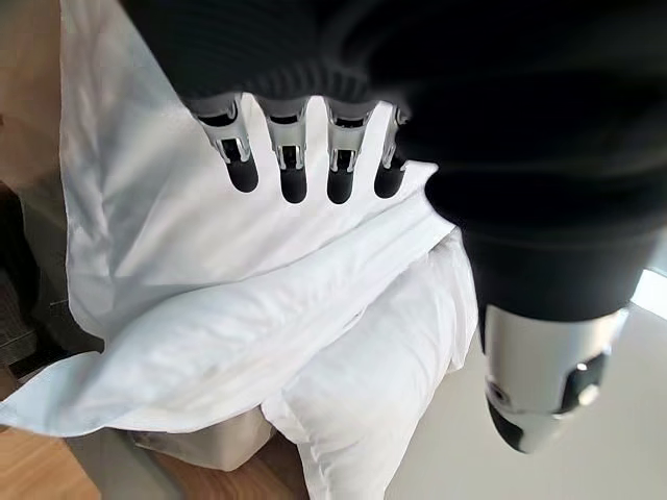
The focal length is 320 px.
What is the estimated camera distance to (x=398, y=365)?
595mm

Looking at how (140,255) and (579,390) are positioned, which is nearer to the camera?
(579,390)

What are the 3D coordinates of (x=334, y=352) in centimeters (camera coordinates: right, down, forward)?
(-1.1, 14.0, 53.6)

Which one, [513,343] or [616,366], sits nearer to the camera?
[513,343]

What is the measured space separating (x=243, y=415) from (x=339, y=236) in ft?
0.88

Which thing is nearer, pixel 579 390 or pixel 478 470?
pixel 579 390

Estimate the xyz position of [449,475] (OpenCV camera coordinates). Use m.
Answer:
(0.239, 0.455, 0.716)

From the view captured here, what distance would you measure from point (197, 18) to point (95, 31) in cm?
17.6

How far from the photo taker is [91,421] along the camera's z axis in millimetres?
221

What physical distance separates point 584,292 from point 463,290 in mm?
879

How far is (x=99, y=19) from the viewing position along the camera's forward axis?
16.7 cm

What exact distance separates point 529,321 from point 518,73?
0.04 m

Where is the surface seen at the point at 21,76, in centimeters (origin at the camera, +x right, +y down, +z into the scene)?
(-24.8, -14.9, 25.0)

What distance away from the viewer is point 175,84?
76 millimetres

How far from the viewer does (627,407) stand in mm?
848

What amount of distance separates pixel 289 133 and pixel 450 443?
829 mm

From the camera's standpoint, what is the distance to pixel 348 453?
532mm

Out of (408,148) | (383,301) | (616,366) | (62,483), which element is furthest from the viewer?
(616,366)

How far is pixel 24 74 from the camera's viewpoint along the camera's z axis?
0.25 m

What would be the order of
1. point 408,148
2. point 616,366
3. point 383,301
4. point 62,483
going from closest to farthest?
point 408,148, point 62,483, point 383,301, point 616,366

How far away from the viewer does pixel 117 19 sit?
16.3 cm

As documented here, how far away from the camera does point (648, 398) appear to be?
86.0cm

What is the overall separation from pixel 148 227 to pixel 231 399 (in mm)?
197
